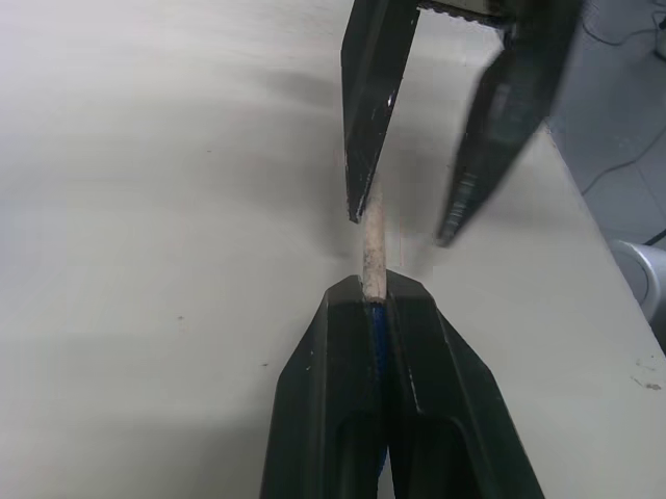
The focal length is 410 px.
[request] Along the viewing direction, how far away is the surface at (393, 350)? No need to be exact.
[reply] Roughly 7 cm.
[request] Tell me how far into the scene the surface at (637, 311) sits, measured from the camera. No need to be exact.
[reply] Roughly 13 cm.
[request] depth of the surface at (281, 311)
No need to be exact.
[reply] Roughly 10 cm.
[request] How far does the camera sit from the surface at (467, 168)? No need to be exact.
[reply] Roughly 9 cm.
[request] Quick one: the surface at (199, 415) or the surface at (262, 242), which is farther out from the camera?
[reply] The surface at (262, 242).
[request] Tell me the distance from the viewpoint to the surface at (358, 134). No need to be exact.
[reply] Roughly 10 cm.
